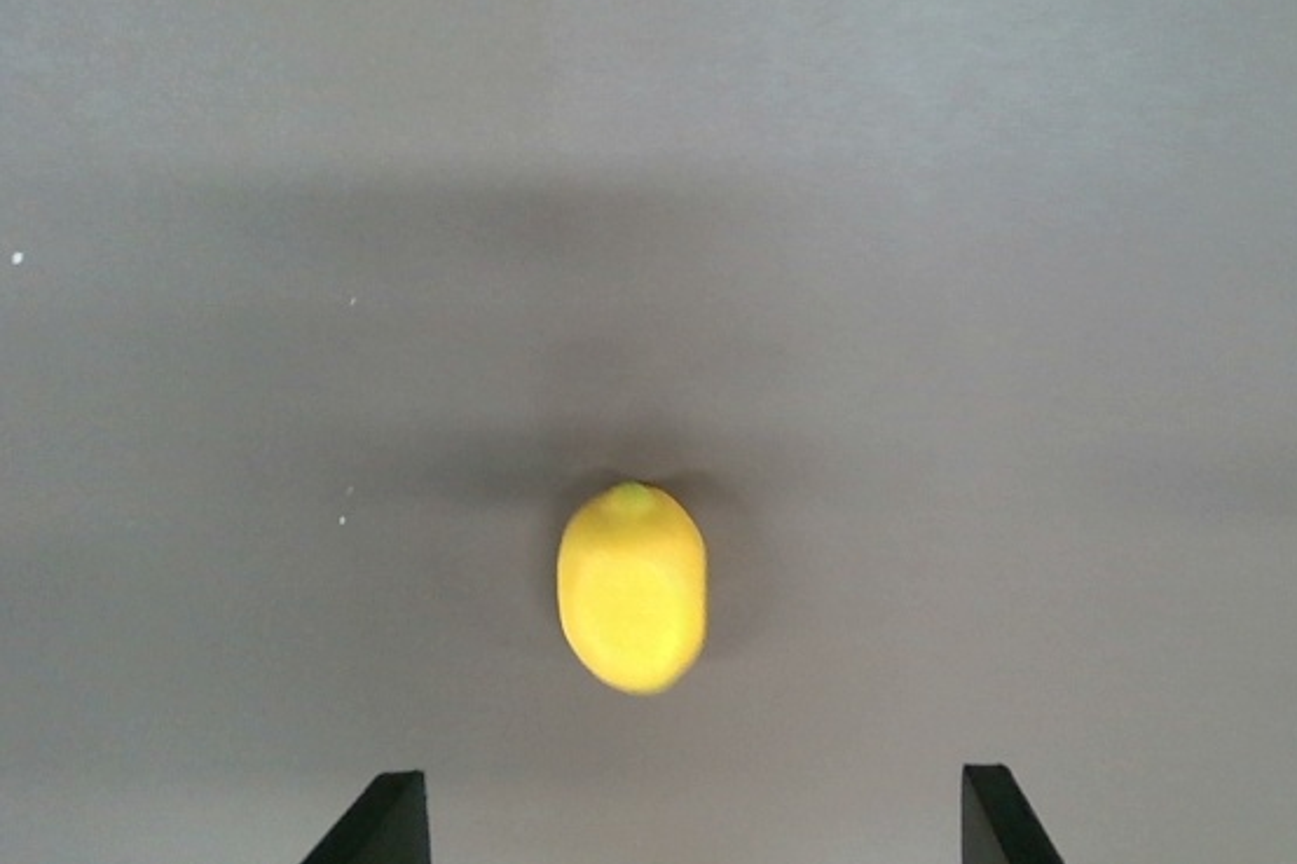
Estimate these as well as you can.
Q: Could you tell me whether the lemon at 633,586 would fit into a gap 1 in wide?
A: No.
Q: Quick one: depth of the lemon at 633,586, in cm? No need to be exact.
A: Approximately 35 cm.
